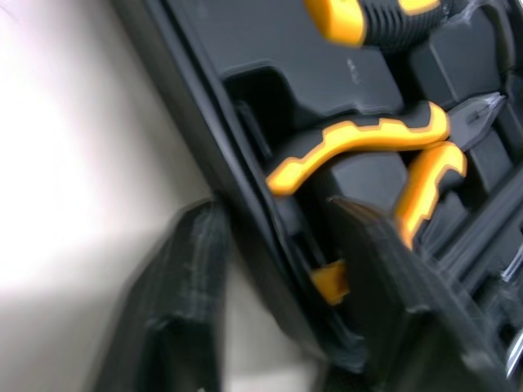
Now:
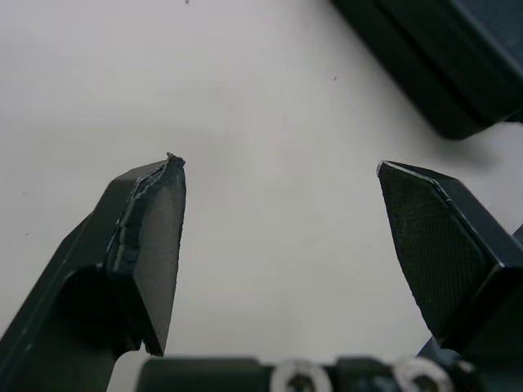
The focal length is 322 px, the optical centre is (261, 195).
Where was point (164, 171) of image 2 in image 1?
on the gripper
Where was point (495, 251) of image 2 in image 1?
on the gripper
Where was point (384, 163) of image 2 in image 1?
on the gripper
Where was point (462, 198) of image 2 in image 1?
on the gripper
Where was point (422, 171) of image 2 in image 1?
on the gripper
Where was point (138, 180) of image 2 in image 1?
on the gripper
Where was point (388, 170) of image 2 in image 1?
on the gripper
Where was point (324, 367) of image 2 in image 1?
on the gripper
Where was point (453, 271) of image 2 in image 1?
on the gripper
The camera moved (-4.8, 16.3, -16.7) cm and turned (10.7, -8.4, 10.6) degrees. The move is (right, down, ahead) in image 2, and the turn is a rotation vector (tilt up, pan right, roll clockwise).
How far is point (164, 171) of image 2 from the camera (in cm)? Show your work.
In image 1: it moves with the camera, so can't triangulate
Depth by eye ≈ 7.9 cm
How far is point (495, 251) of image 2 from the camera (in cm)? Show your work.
In image 1: it moves with the camera, so can't triangulate
Depth by eye ≈ 5.6 cm
